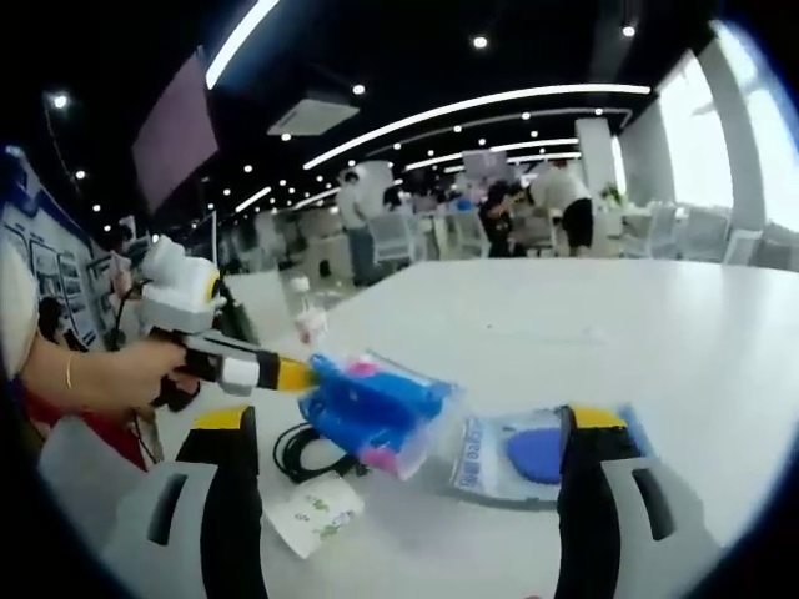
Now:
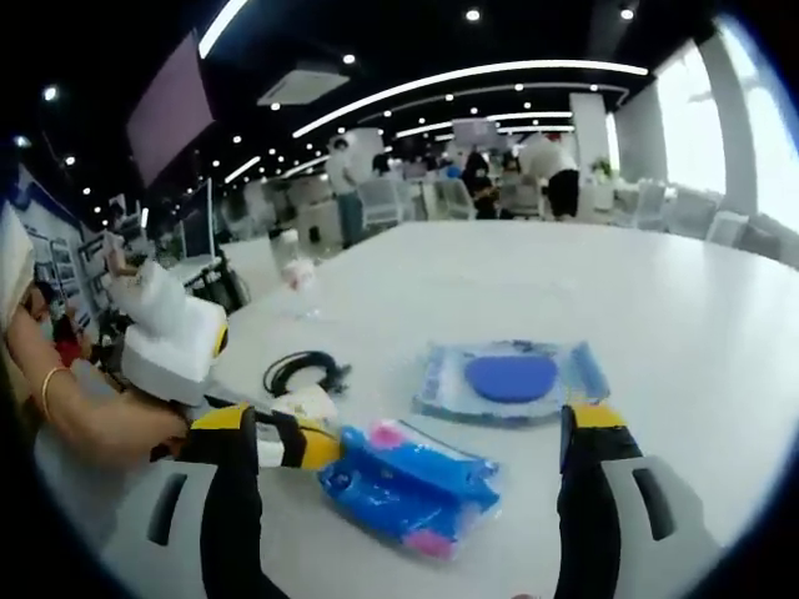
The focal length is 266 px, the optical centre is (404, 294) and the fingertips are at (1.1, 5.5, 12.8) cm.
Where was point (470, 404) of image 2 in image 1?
[512, 489]
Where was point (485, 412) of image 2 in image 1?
[529, 497]
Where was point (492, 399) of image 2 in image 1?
[536, 481]
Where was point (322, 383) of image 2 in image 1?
[341, 464]
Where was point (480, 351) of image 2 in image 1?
[521, 423]
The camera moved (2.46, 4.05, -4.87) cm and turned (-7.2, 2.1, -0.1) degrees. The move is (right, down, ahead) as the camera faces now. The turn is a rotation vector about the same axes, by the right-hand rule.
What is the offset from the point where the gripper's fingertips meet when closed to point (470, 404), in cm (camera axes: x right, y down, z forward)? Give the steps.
Same point in image 1: (512, 489)
Lens distortion: too large to triangulate
Depth by eye ~ 25.2 cm
Right of the camera ~ 6.7 cm
Down from the camera ~ 11.4 cm
From the fingertips = (right, down, depth) - fingertips = (6.7, 11.4, 25.2) - (1.1, 5.5, 12.8) = (5.6, 5.9, 12.4) cm
Would the fingertips close on that exact spot? no
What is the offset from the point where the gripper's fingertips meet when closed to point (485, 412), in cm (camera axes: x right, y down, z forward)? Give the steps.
Same point in image 1: (529, 497)
Lens distortion: too large to triangulate
Depth by eye ~ 23.6 cm
Right of the camera ~ 7.9 cm
Down from the camera ~ 11.7 cm
From the fingertips = (right, down, depth) - fingertips = (7.9, 11.7, 23.6) - (1.1, 5.5, 12.8) = (6.8, 6.2, 10.8) cm
Would the fingertips close on that exact spot? no
